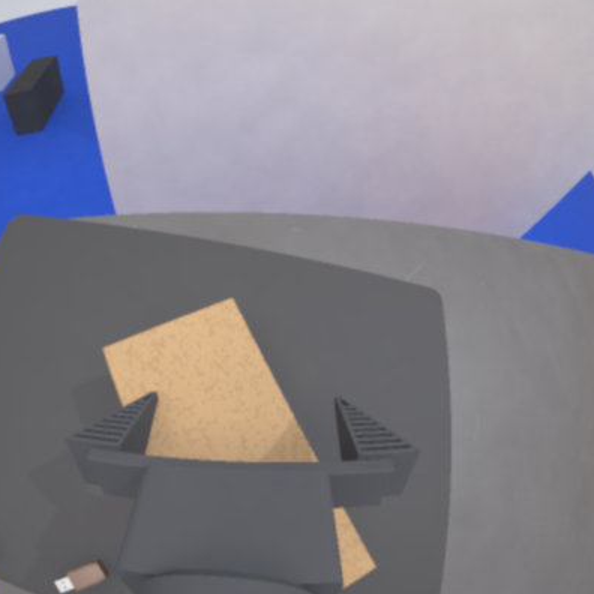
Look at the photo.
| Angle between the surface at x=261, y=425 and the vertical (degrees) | 90 |
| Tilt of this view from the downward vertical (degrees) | 32 |
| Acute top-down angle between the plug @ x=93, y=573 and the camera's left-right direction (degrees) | 34 |
